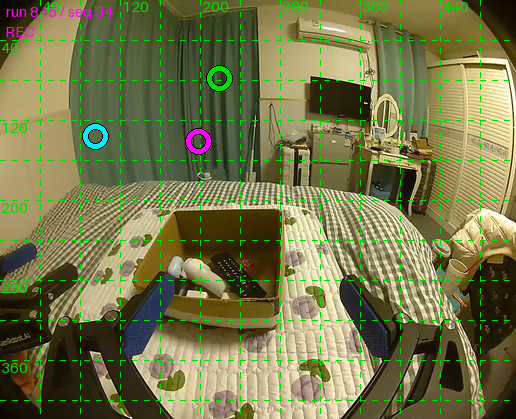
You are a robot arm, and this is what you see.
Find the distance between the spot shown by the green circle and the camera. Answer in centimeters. 188.3 centimeters
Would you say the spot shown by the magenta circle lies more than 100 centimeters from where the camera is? yes
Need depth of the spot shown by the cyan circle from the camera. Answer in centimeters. 87.1 centimeters
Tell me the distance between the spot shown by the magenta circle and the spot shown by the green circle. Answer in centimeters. 82.3 centimeters
